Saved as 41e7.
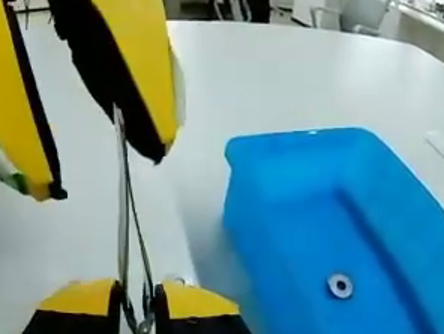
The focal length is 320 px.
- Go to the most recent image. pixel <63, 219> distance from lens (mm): 179
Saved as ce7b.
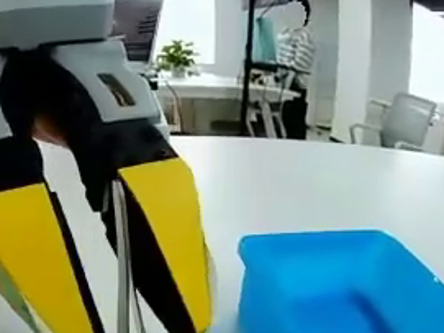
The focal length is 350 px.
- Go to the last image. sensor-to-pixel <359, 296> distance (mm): 233
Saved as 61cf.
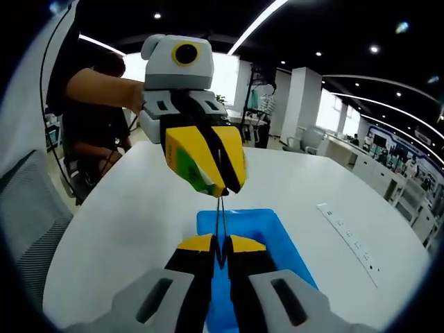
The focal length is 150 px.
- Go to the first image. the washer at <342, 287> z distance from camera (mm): 170
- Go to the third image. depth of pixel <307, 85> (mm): 3095
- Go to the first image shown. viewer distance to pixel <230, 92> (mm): 353
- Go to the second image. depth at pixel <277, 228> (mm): 338
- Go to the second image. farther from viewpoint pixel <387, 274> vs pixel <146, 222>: pixel <387, 274>
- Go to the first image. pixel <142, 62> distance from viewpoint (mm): 70
